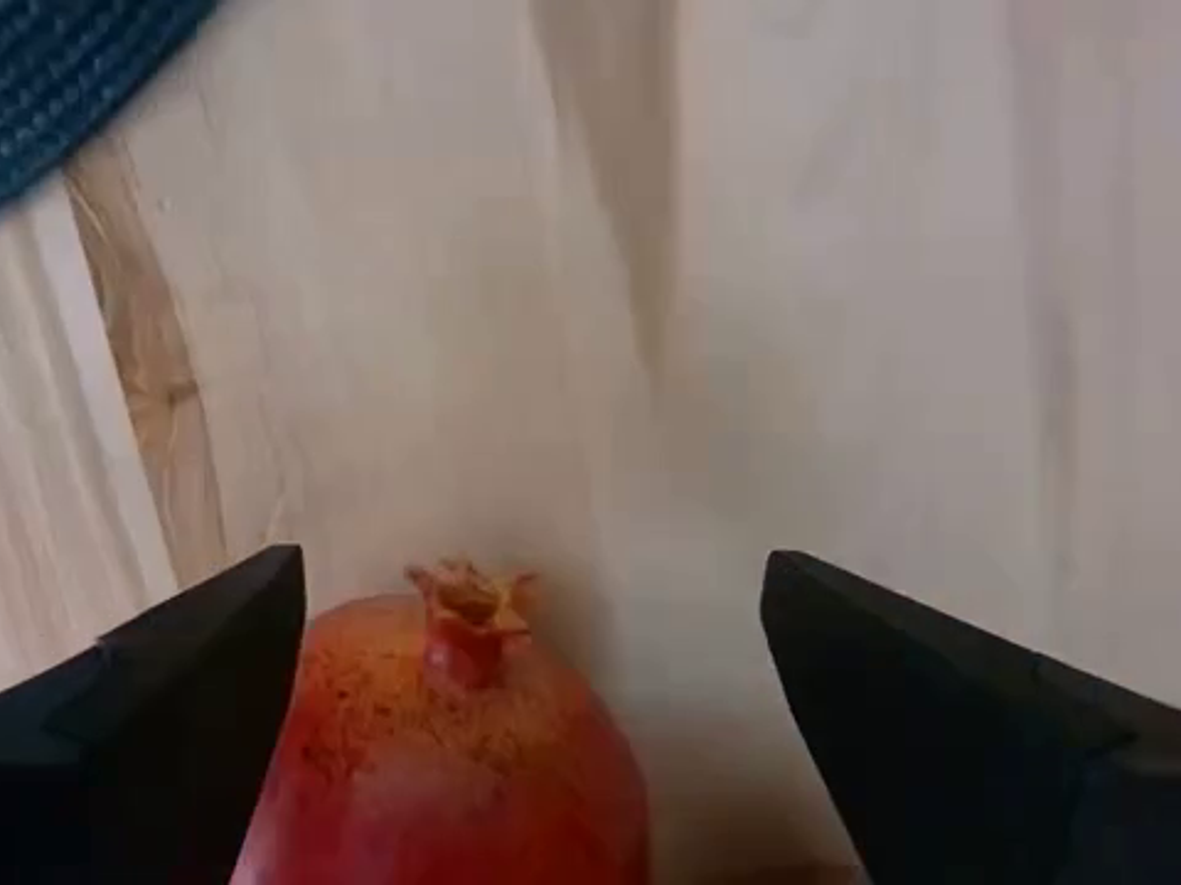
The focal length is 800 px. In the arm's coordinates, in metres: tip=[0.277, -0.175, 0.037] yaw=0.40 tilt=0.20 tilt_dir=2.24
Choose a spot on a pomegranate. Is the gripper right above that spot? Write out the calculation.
Pomegranate: pixel (451, 741)
Where the gripper would land: (542, 498)
Error right in the image ≈ -0.014 m
Error up in the image ≈ -0.025 m
Image right, in the arm's axes = (cos(yaw), sin(yaw)) = (cos(0.40), sin(0.40)) = (0.921, 0.389)
Image up, in the arm's axes = (-sin(yaw), cos(yaw)) = (-0.389, 0.921)
Move = error right · image right + error up · image up = -0.014 · (0.921, 0.389) + (-0.025) · (-0.389, 0.921) = (-0.003, -0.028) m
New position = tip + move = (0.277, -0.175) + (-0.003, -0.028) = (0.274, -0.203) m
Length of the move = √((-0.003)² + (-0.028)²) = 0.028 m
Lined up (within 0.02 m)? 0.028 ≥ 0.02, so no
